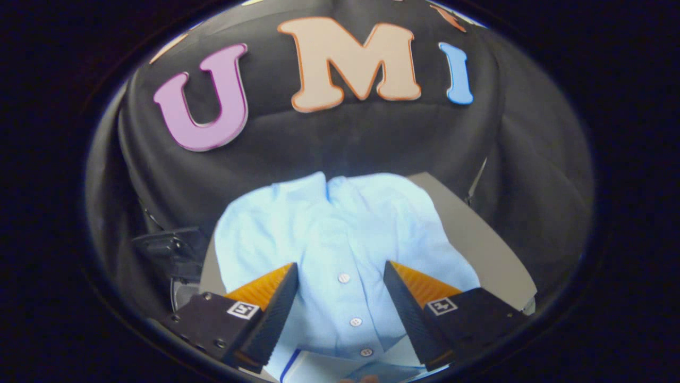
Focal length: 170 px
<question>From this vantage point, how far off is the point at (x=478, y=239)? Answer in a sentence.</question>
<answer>The distance from the camera to the point at (x=478, y=239) is 0.163 m.</answer>
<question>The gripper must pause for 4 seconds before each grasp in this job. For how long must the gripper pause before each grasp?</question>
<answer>The gripper must pause for 4 seconds before each grasp.</answer>
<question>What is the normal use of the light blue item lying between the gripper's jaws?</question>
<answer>Being worn as clothing</answer>
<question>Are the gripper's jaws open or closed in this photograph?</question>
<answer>The gripper's jaws are open.</answer>
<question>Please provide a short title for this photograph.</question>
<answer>Gripper above a light blue shirt</answer>
